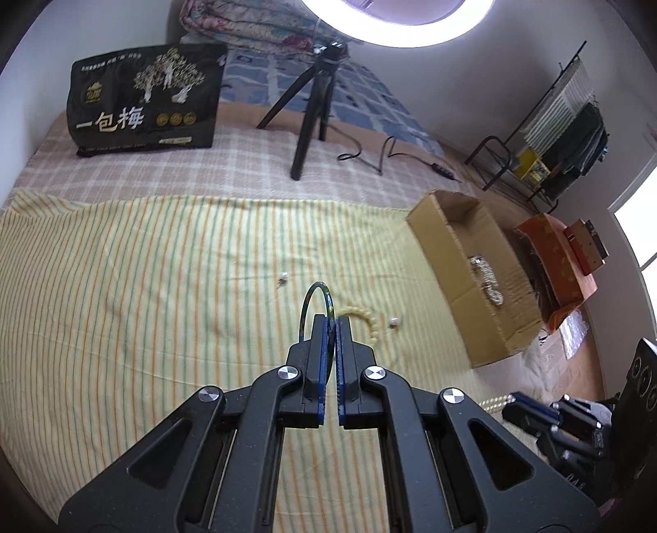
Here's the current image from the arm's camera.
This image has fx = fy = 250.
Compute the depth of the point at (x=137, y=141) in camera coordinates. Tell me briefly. Around 24.1cm.
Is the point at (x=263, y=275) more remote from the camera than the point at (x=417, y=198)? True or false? False.
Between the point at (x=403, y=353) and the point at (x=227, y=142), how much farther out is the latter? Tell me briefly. Around 7.7cm, I think.
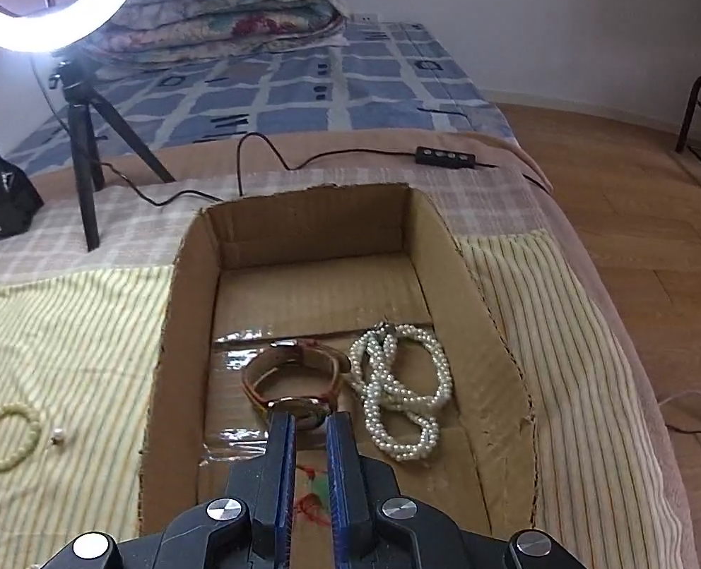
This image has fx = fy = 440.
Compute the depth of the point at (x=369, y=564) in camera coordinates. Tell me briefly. Around 6.4cm.
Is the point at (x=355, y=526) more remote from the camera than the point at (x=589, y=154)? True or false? False.
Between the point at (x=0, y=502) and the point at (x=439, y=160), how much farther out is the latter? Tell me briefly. Around 28.3cm, I think.
